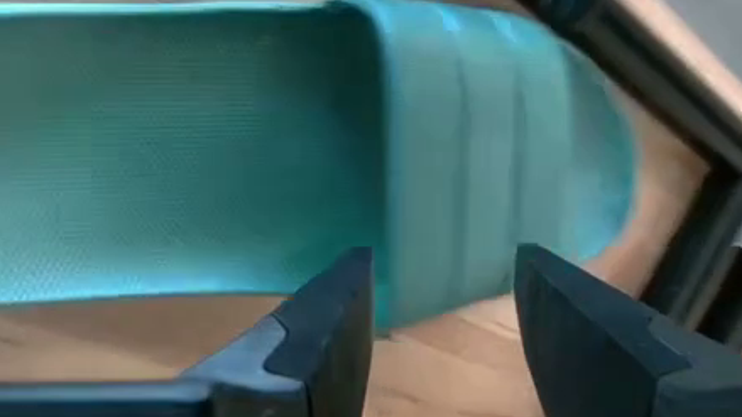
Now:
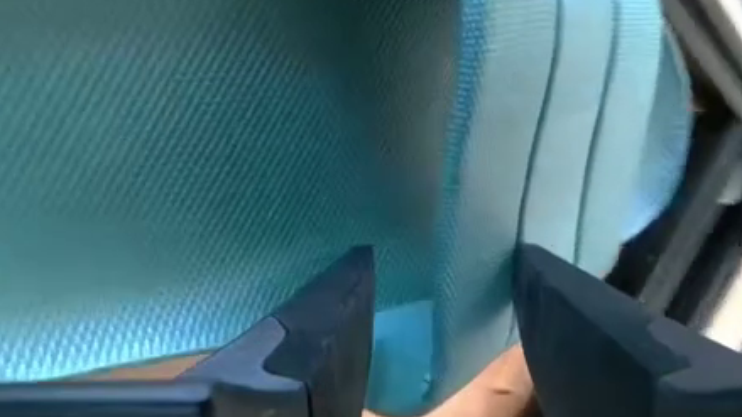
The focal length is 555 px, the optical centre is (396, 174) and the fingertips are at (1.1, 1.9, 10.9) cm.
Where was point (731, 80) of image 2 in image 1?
[730, 145]
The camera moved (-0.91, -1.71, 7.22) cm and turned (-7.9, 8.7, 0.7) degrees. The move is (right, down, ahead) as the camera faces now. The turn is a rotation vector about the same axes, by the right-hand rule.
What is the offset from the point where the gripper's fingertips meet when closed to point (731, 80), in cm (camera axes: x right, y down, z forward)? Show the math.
Match in image 1: (730, 145)
Lens distortion: small
With the camera's turn undone = (730, 145) rotated by (7.9, -8.7, -0.7) degrees = (628, 69)
Parallax in x = 628 - 731 = -103 px
Pixels from centre = 628 - 396 = 232 px
Depth = (focal length * move right - pixels from centre * move ahead) / parallax = (555 * (-0.91) - 232 * 7.22) / (-103) = (-505.05 - 1675.04) / (-103) = -2180.09 / (-103) = 21.2 cm
Right of the camera = (x - centre x) * depth / focal length = (731 - 396) * 21.2 / 555 = 12.8 cm
Down from the camera = (y - centre y) * depth / focal length = (80 - 174) * 21.2 / 555 = -3.6 cm
Offset = (right, down, depth) - fingertips = (12.8, -3.6, 21.2) - (1.1, 1.9, 10.9) = (11.7, -5.5, 10.3) cm
Is that point where the fingertips would close? no
